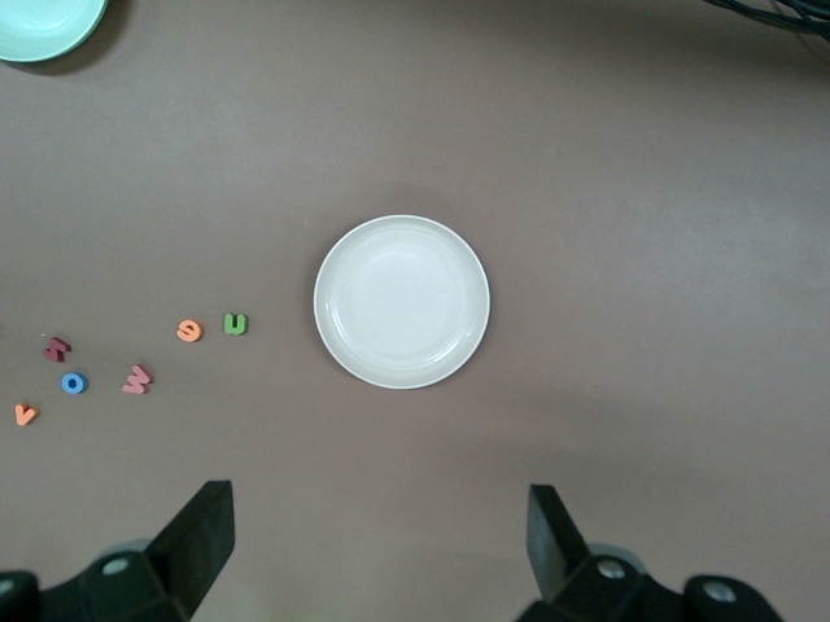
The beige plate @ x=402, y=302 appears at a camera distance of 58.6 centimeters.
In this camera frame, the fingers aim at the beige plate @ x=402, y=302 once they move up.
